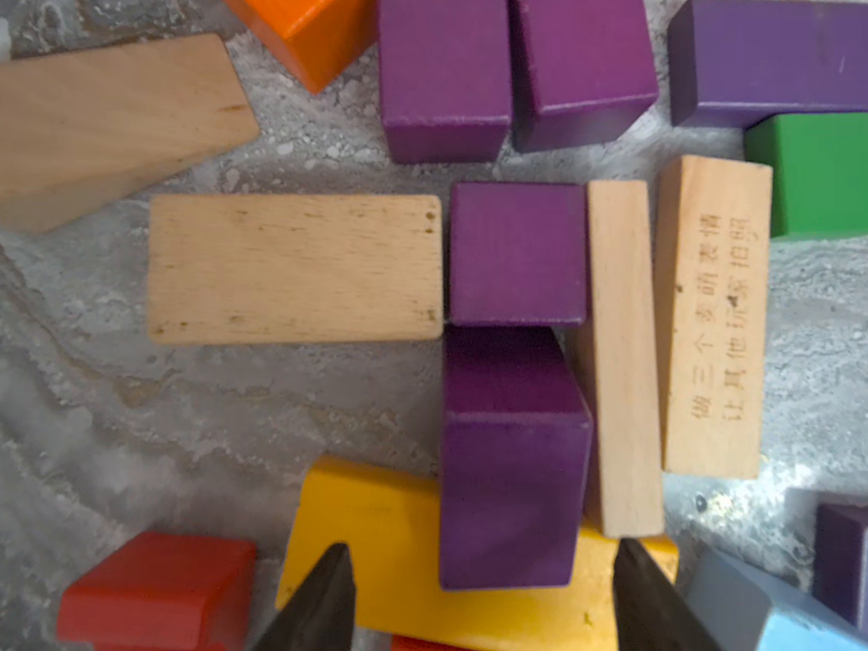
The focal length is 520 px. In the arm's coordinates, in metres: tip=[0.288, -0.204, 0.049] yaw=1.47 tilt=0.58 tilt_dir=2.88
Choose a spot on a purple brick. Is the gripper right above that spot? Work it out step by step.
Purple brick: pixel (510, 457)
Spot straight below the gripper: (480, 539)
Offset right in the image: about 0.005 m
Offset up in the image: about 0.017 m
Image right, in the arm's axes = (cos(yaw), sin(yaw)) = (cos(1.47), sin(1.47)) = (0.101, 0.995)
Image up, in the arm's axes = (-sin(yaw), cos(yaw)) = (-0.995, 0.101)
Move = offset right * image right + offset up * image up = 0.005 * (0.101, 0.995) + 0.017 * (-0.995, 0.101) = (-0.016, 0.007) m
Goal = tip + move = (0.288, -0.204) + (-0.016, 0.007) = (0.272, -0.197) m
Length of the move = sqrt((-0.016)^2 + 0.007^2) = 0.017 m
Lined up (within 0.02 m)? 0.017 < 0.02, so yes
